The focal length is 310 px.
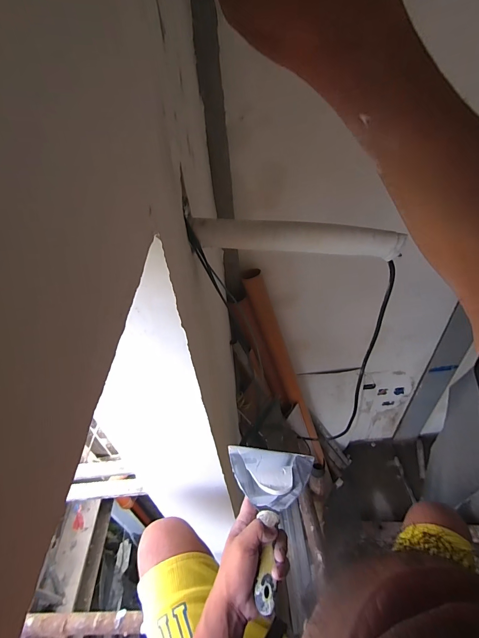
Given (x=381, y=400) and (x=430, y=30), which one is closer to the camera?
(x=430, y=30)

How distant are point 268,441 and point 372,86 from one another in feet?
4.03

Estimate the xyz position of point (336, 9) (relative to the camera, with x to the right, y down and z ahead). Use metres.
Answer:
(0.056, -0.178, 0.179)

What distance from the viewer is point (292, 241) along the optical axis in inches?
20.73

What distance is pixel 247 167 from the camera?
1.27 metres

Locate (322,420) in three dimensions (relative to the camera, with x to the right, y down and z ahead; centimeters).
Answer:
(61.7, 75.5, 232.7)

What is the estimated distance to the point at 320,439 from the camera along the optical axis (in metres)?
2.48

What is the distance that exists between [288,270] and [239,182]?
18.80 inches

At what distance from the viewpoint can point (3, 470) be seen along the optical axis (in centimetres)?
77.7

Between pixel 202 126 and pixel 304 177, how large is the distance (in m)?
0.42

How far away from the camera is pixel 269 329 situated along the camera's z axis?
66.68 inches

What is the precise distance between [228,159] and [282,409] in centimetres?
141.2

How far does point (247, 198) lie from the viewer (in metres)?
1.33

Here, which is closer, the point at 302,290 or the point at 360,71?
the point at 360,71

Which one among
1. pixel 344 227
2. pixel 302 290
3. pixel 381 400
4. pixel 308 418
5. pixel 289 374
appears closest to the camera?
pixel 344 227

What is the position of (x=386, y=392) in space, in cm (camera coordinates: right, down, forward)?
(115.8, 58.4, 246.4)

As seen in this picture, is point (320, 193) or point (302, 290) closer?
point (320, 193)

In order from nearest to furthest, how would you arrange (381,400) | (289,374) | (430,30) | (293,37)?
(293,37) → (430,30) → (289,374) → (381,400)

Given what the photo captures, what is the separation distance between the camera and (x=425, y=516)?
64.9 centimetres

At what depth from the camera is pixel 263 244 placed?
530mm

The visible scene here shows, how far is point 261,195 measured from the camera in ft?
4.30

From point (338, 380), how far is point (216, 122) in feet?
5.39

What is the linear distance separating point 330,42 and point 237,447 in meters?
0.52
